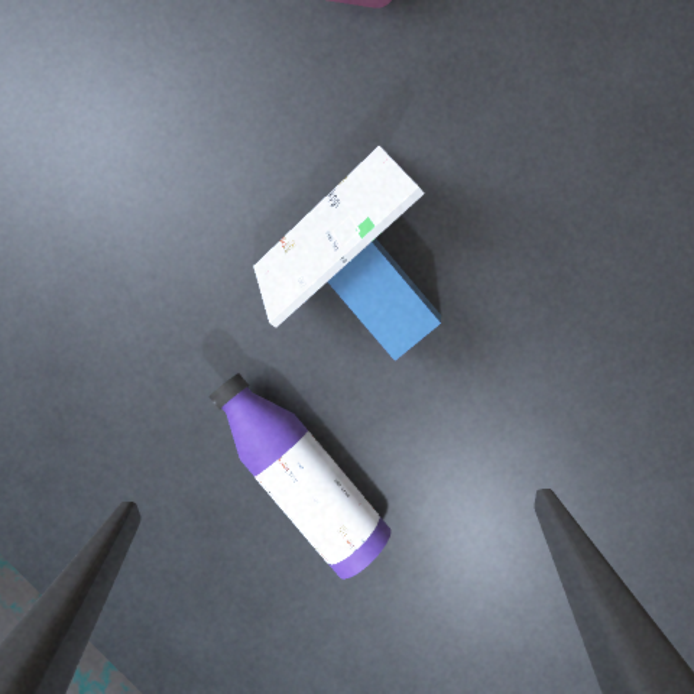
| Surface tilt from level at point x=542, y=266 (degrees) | 0° |
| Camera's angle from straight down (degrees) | 15° |
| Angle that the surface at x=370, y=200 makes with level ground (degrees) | 50° |
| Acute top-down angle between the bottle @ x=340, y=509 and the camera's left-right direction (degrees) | 49° |
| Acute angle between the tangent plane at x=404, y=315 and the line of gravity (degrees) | 90° |
